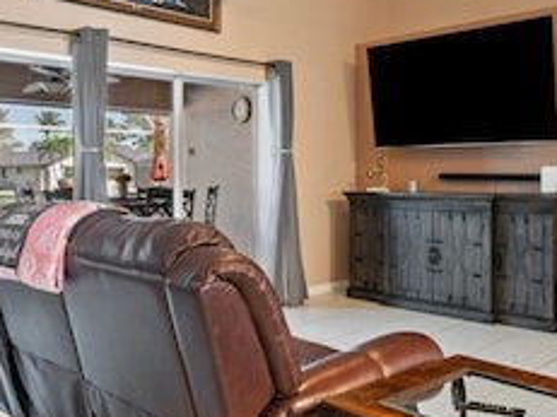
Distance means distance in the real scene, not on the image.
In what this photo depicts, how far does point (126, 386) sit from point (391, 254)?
4177 mm

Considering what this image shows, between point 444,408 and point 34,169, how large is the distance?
4451 millimetres

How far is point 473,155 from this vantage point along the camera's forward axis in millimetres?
5906

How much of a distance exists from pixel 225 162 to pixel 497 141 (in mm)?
2576

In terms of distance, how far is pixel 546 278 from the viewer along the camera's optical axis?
4991 millimetres

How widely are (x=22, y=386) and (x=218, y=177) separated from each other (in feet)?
12.1

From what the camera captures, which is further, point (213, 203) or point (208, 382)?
point (213, 203)

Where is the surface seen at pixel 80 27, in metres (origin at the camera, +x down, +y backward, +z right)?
(-1.34, -4.37, -1.47)

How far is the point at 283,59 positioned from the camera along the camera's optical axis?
5856mm

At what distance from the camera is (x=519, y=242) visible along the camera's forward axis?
513 centimetres

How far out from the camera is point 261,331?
167 cm

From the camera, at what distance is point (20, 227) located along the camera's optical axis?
2.26 metres

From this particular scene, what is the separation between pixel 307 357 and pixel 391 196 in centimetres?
359

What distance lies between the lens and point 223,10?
17.5ft

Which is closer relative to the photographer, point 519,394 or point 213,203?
point 519,394

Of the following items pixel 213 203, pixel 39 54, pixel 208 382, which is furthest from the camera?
pixel 213 203

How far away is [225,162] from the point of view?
243 inches

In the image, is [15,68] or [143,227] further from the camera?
[15,68]

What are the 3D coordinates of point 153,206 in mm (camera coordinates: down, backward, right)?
(-41, -5468, -1142)

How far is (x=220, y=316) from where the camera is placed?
5.17 feet

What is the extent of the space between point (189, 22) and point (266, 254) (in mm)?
2265

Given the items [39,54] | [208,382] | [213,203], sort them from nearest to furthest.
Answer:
[208,382], [39,54], [213,203]

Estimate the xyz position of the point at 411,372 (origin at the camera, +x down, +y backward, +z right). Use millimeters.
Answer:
(499, -1954, 404)
